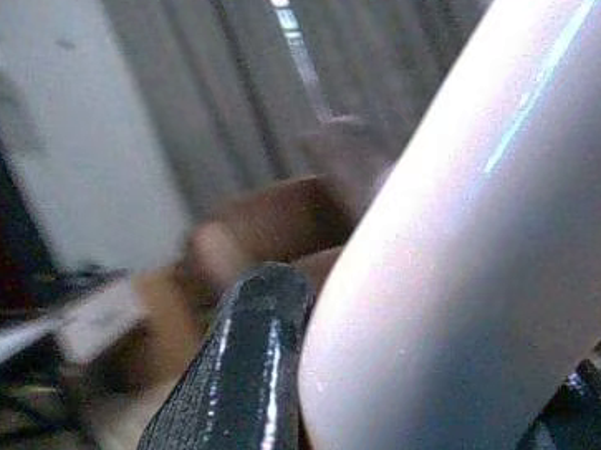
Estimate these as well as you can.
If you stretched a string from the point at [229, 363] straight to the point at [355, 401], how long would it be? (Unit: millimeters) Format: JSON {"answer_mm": 13}
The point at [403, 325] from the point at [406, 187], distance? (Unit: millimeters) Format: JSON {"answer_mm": 13}
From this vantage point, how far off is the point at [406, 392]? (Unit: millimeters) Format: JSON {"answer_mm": 61}
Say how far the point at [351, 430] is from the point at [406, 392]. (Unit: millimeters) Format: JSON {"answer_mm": 7}
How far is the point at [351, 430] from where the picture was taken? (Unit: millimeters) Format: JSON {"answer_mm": 63}
